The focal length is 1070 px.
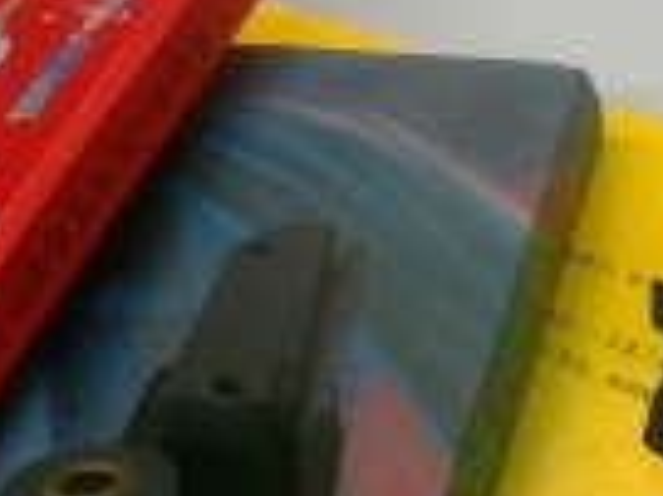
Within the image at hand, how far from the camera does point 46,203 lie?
0.542 ft

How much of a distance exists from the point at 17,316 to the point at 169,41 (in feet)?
0.167

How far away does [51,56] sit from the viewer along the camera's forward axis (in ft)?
0.650

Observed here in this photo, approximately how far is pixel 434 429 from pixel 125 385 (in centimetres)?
5.1

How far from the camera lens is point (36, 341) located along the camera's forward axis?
0.179 meters

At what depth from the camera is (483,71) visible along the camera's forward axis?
175 mm

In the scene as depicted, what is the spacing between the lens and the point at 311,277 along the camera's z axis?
0.088m

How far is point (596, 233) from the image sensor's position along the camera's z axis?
170mm

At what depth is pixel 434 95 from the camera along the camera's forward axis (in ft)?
0.576

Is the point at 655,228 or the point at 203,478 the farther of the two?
the point at 655,228

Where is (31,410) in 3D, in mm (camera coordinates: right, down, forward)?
(-46, 25, 172)

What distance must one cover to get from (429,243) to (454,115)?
24mm

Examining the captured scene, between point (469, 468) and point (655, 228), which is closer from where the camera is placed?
point (469, 468)

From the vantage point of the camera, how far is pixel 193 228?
0.179 meters

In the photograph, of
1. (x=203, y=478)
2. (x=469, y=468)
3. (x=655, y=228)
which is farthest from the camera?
(x=655, y=228)

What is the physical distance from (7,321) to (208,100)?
0.056 m

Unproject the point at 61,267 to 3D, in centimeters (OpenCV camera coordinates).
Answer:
(-4.1, 0.3, 16.7)

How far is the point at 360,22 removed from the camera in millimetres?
245

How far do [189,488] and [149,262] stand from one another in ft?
0.361

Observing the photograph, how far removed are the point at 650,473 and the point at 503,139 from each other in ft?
0.181

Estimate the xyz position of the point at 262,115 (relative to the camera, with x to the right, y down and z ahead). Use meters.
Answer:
(-0.012, -0.023, 0.187)

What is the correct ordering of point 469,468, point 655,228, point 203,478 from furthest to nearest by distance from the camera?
point 655,228 > point 469,468 > point 203,478

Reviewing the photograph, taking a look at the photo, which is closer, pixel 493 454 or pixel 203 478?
pixel 203 478
